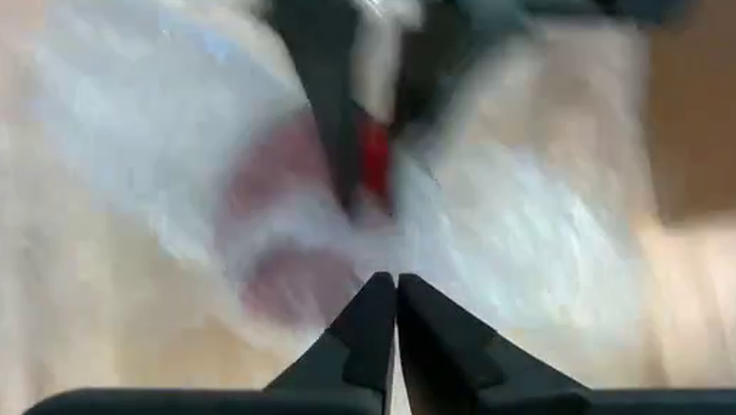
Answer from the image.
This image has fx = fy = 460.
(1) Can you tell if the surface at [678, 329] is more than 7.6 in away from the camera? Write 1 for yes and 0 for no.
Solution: 1
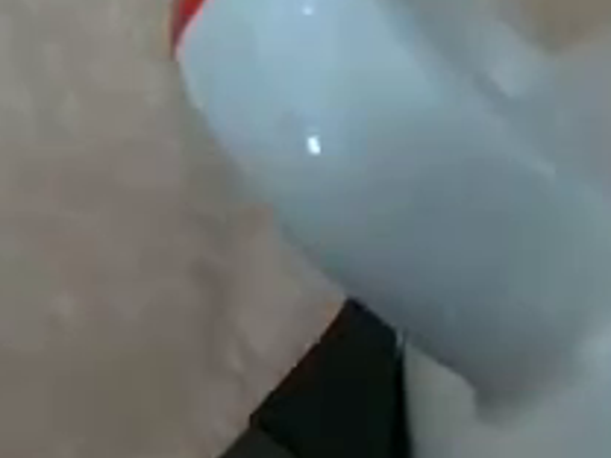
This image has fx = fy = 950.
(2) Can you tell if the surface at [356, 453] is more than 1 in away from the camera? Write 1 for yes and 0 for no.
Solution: 1
